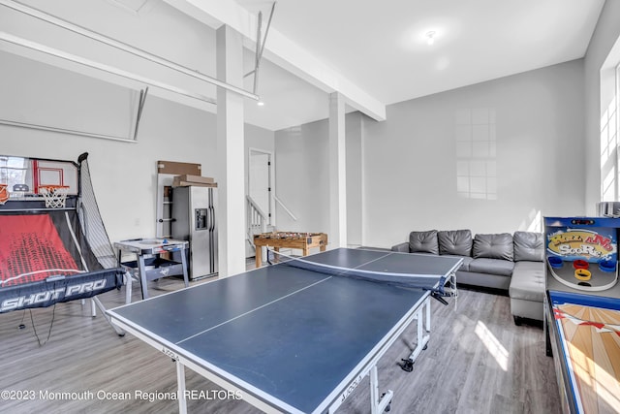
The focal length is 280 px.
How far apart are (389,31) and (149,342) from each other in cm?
370

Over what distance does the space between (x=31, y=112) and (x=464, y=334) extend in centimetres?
572

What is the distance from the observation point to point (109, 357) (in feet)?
7.88

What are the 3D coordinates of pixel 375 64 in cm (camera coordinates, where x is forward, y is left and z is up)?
(404, -93, 203)

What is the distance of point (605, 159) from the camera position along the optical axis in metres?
3.12

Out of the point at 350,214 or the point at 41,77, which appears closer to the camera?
the point at 41,77

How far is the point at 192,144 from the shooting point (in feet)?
18.0

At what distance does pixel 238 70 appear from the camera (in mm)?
2938

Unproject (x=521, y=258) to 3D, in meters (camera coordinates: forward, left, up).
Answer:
(4.06, -3.04, -0.74)

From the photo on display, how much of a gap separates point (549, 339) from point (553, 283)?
0.58m

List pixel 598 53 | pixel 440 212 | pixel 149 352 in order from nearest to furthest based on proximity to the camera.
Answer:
1. pixel 149 352
2. pixel 598 53
3. pixel 440 212

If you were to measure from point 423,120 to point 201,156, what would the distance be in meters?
4.36

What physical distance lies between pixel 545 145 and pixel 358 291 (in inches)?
168

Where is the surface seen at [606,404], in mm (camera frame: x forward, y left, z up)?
(1034, -1086, -723)

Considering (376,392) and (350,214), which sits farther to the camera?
(350,214)

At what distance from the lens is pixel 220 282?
6.70 ft

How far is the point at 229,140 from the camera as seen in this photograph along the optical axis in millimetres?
2844

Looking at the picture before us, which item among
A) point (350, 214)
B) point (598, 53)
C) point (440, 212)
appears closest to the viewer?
point (598, 53)

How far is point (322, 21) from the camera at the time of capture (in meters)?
3.09

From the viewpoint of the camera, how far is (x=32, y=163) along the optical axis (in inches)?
141

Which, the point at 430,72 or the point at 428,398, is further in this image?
the point at 430,72

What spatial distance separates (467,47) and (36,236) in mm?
5562

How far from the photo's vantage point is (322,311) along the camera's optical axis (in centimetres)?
148
